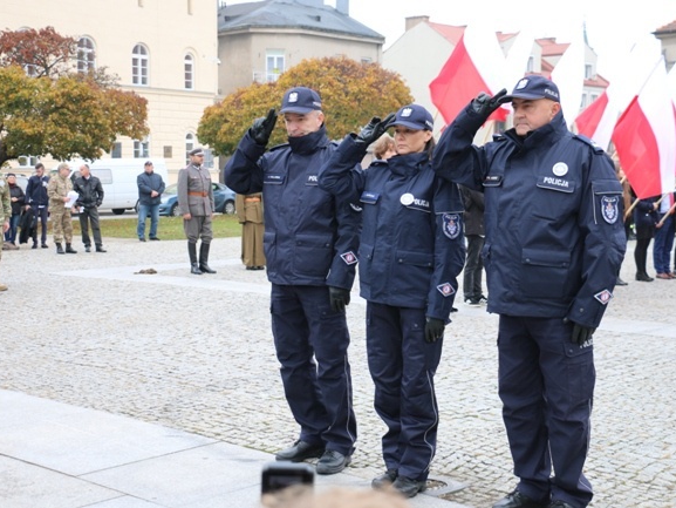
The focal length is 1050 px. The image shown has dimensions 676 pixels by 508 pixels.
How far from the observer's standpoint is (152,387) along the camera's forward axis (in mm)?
8229

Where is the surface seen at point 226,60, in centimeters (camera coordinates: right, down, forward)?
(-780, -1354, 7347)

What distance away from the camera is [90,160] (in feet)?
119

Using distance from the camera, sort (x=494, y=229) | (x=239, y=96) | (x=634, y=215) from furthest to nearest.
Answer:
(x=239, y=96) > (x=634, y=215) > (x=494, y=229)

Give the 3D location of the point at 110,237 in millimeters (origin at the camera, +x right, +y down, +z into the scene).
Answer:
(-5971, -431, 27588)

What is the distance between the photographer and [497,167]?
516 centimetres

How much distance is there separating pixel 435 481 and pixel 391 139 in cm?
195

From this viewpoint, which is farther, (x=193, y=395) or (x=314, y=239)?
(x=193, y=395)

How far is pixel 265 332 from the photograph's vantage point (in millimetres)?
11166

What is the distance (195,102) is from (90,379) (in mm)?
53987

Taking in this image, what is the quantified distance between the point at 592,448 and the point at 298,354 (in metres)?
1.90

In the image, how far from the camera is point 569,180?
490cm

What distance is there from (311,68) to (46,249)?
114ft

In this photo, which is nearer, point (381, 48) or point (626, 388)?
point (626, 388)

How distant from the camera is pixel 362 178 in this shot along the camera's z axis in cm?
586

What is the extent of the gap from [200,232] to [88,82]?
23920mm

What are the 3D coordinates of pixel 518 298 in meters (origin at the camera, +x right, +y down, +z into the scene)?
(0.86, 0.21, 5.00)

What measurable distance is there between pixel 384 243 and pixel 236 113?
162ft

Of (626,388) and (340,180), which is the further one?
(626,388)

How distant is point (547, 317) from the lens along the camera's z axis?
4946mm

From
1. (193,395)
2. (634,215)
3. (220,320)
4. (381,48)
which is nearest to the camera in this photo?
(193,395)

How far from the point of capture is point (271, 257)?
20.0ft

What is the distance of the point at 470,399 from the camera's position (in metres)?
7.77
